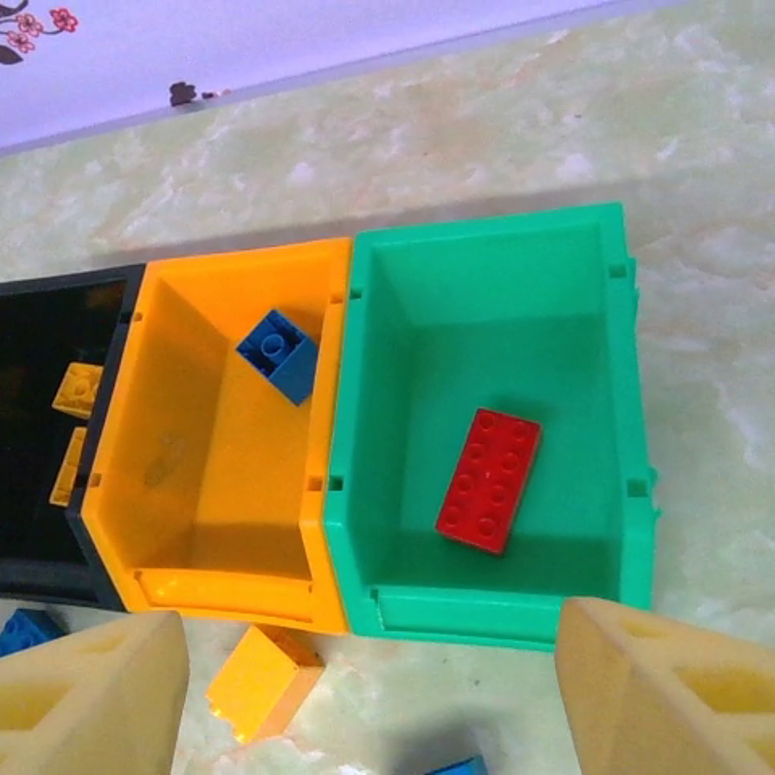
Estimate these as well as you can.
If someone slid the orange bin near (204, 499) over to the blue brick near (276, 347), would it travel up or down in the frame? up
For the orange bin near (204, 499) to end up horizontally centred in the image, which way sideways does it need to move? right
